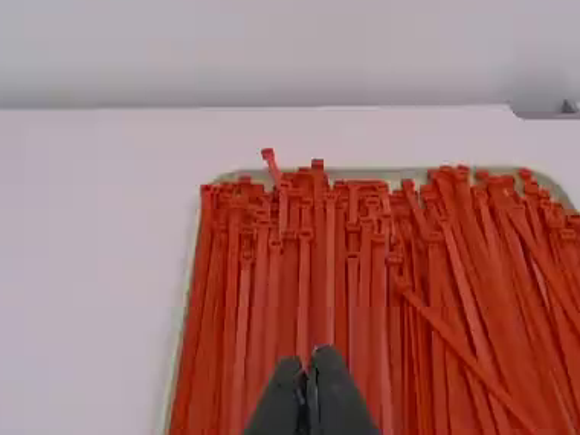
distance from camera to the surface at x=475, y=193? approximately 41.7 cm
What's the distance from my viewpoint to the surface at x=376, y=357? approximately 31.2 cm
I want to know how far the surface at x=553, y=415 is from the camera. approximately 28.8 cm
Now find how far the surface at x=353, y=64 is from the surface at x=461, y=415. approximately 36.4 cm
